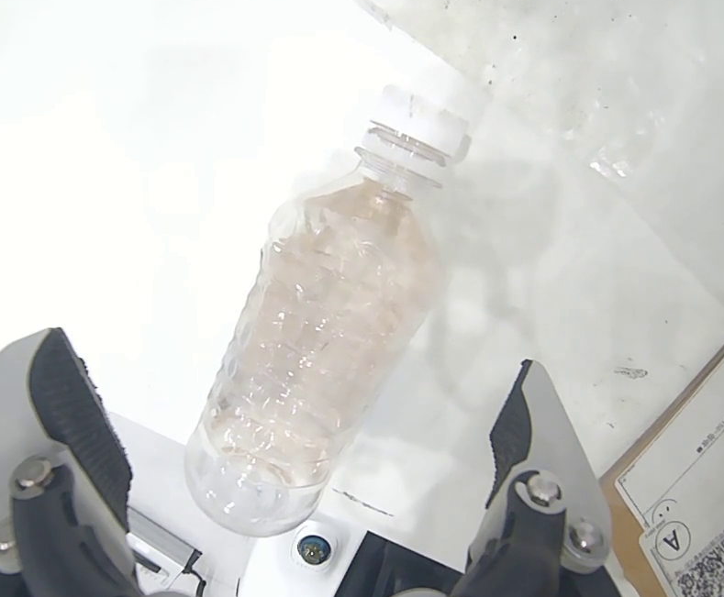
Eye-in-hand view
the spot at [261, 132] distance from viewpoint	7 inches
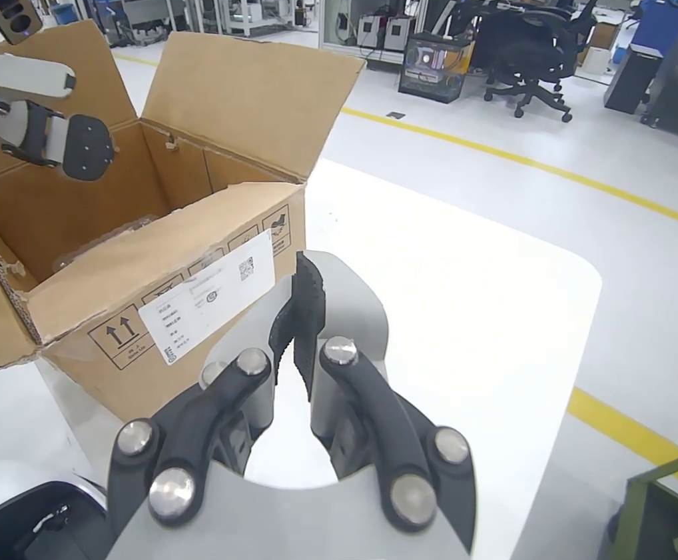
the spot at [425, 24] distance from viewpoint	108 inches
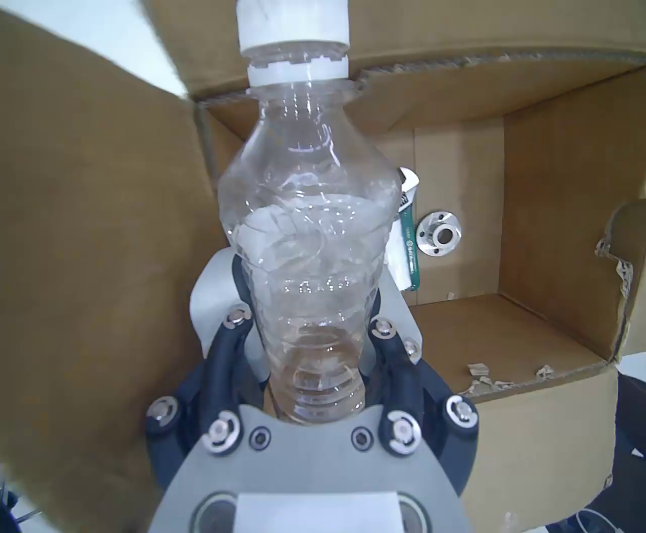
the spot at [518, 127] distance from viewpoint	10 inches
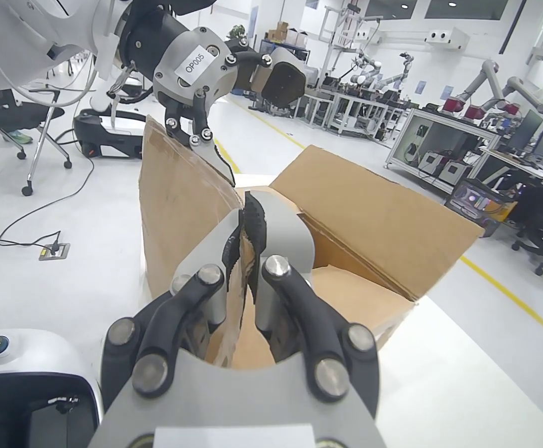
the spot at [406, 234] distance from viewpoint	13 inches
